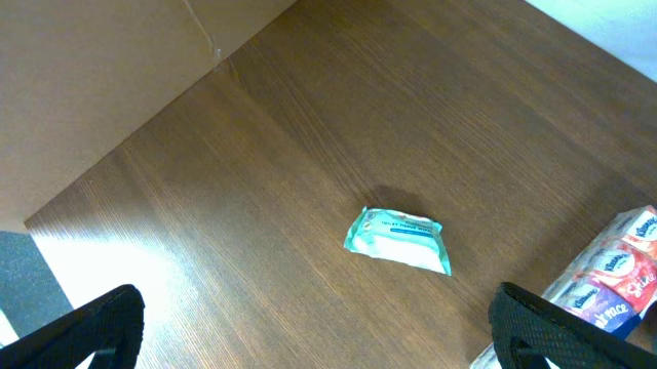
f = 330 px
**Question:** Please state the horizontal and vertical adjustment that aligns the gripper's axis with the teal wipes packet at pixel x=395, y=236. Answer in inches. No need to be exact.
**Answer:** right 3 in, then down 6 in

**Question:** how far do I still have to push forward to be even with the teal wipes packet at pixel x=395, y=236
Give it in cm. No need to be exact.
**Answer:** 25 cm

